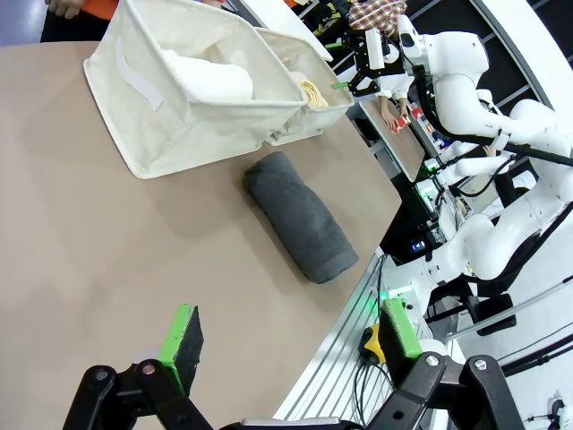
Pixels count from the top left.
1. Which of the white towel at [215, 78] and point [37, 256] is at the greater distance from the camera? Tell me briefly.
The white towel at [215, 78], it's more distant.
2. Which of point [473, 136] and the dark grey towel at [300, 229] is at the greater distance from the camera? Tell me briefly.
Point [473, 136], it's more distant.
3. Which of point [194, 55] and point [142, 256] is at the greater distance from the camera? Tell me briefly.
Point [194, 55], it's more distant.
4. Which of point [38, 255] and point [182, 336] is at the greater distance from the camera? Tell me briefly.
Point [38, 255], it's more distant.
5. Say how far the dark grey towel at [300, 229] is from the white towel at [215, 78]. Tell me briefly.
Around 26.1 cm.
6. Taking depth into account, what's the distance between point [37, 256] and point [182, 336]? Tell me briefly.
About 23.2 cm.
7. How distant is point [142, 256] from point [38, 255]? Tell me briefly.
They're about 11.6 cm apart.
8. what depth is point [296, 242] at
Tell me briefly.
Roughly 47.3 cm from the viewpoint.
